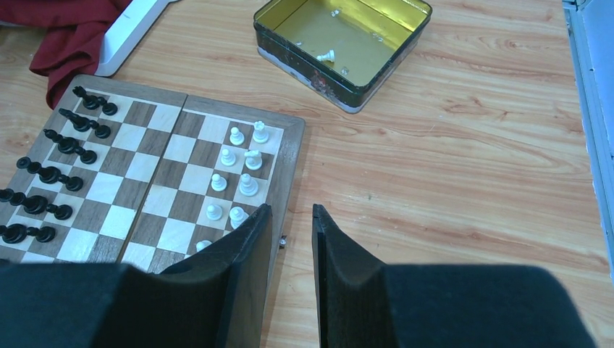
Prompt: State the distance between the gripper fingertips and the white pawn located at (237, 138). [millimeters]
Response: 214

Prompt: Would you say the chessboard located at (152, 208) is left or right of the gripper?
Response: left

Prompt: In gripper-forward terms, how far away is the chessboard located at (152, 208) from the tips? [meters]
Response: 0.095

